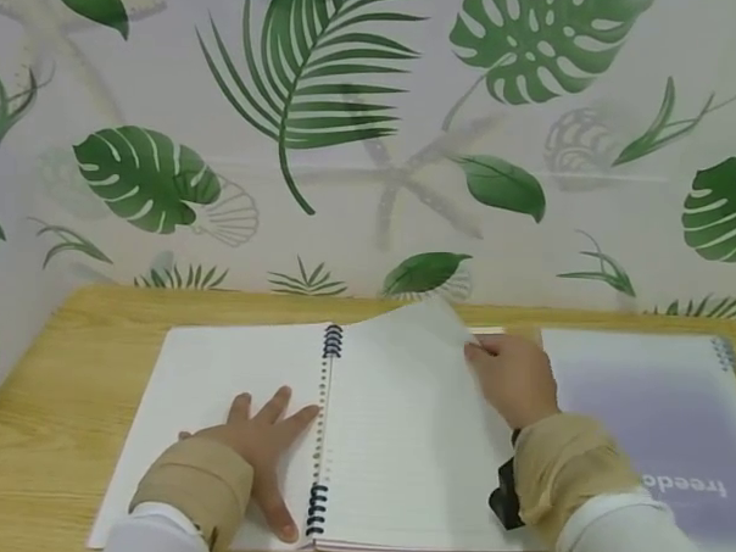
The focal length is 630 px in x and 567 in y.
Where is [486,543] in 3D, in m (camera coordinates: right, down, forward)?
(0.091, 0.227, 0.499)

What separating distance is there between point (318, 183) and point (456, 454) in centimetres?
30.0

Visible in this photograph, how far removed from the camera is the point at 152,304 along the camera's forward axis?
29.02 inches

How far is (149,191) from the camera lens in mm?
641

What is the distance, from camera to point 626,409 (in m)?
0.596

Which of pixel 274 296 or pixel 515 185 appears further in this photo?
pixel 274 296

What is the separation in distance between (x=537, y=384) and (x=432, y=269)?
0.220 meters

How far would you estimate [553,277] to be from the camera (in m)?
0.676

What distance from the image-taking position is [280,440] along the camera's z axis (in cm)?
54.0

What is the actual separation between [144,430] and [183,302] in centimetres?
19.8

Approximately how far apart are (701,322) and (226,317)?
1.724ft

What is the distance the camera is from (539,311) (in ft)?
2.348

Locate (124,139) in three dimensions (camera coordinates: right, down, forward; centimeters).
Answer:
(-23.4, -14.6, 59.7)

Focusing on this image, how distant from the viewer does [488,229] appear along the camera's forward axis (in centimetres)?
63.1

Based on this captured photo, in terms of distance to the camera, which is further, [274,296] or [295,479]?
[274,296]

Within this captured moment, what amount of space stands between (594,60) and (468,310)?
336 mm

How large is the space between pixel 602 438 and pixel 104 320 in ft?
1.770

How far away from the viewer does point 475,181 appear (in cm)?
58.6

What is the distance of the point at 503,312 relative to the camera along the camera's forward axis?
71.5 cm

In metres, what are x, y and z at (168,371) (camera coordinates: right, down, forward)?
(-0.202, 0.106, 0.646)
